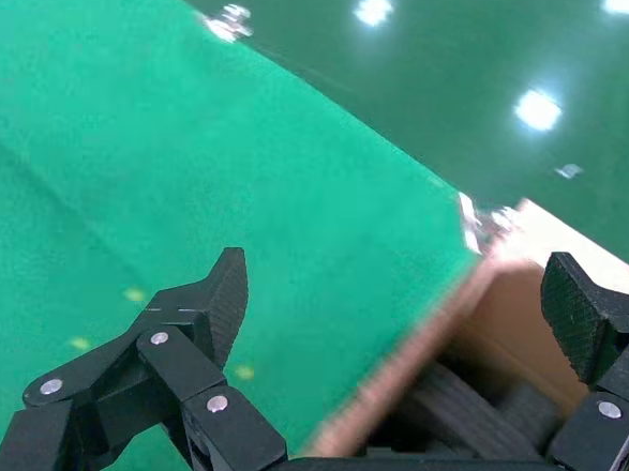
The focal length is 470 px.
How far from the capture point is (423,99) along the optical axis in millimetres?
587

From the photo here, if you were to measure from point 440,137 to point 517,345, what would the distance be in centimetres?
26.3

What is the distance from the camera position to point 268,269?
52.2 centimetres

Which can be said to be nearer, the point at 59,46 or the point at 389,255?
the point at 389,255

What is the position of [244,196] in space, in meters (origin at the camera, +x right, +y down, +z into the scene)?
(-0.080, -0.046, 0.561)

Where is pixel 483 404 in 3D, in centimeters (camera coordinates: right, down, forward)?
(16.7, 16.7, 44.4)

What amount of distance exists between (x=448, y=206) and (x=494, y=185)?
0.062 metres

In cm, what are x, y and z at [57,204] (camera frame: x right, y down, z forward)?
(-30.3, -3.6, 59.0)

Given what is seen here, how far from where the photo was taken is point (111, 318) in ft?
1.716

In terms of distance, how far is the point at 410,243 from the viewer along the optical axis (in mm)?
512

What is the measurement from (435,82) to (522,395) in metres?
0.393

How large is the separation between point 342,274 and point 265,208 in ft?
0.399

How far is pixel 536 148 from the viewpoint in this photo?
0.538 metres

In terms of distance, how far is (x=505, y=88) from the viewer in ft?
1.892

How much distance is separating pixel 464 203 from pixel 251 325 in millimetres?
273

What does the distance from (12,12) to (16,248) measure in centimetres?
41.7

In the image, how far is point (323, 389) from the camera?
18.37 inches

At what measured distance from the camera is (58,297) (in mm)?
542

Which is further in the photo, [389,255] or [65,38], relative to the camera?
[65,38]

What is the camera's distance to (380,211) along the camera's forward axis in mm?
531
